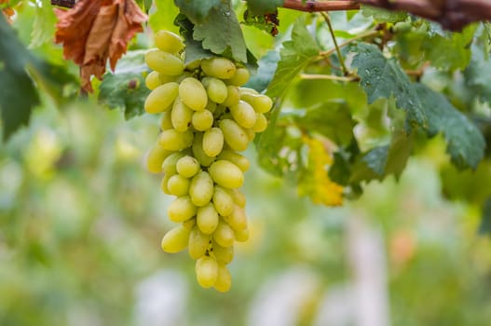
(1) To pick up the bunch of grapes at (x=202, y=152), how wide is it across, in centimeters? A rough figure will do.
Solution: 8 cm
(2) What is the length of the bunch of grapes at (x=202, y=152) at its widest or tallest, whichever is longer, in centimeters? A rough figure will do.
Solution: 16 cm
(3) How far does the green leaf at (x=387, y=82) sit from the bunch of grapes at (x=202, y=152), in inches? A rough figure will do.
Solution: 7 in
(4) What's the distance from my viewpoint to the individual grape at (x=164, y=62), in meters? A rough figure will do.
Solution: 0.69 m
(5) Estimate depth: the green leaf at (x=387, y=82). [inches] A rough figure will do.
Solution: 31 in
